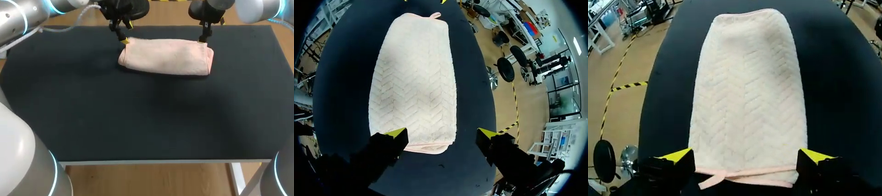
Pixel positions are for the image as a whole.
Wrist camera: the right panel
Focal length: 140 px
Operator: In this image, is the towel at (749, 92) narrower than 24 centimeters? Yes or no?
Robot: Yes.
